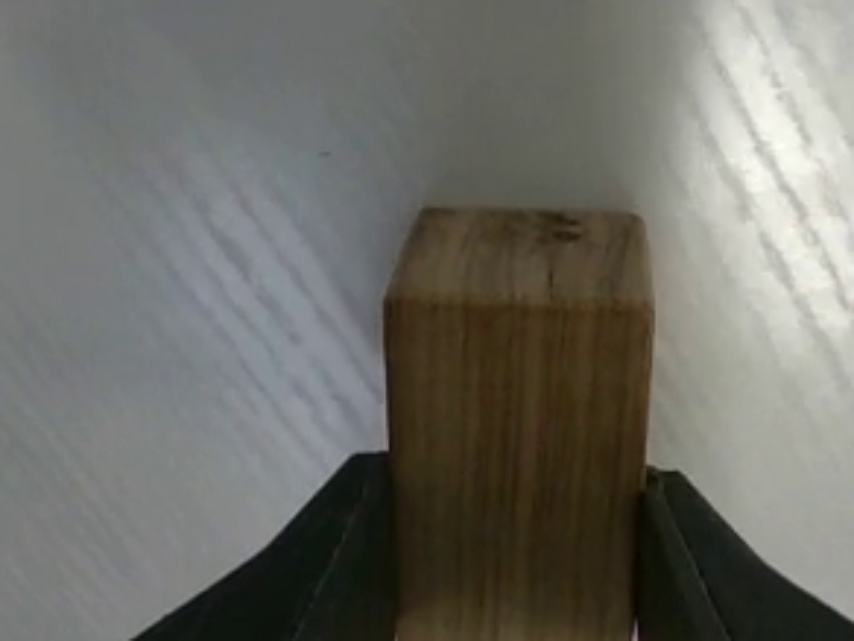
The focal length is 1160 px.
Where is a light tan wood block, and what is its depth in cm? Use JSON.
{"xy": [522, 311], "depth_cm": 12.3}
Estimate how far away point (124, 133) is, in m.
0.145
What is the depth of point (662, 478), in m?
0.135
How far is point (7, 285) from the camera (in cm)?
15.4
